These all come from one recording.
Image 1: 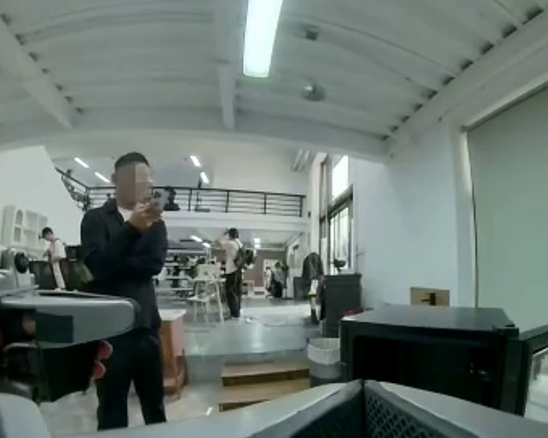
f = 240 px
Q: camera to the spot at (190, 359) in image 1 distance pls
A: approx. 2.38 meters
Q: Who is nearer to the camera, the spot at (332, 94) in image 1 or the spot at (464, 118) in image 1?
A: the spot at (464, 118) in image 1
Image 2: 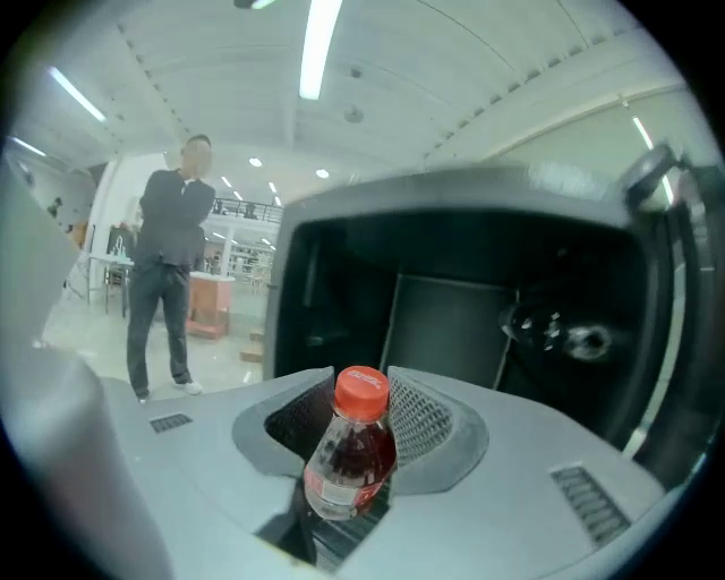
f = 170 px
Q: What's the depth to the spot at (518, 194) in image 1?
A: approx. 1.21 meters
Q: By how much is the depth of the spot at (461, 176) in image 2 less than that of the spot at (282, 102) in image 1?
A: 2.46 meters
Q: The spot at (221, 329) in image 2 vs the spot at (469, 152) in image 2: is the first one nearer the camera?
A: no
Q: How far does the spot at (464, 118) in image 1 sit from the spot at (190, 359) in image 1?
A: approx. 3.59 meters
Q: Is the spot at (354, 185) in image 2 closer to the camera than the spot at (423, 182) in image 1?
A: yes
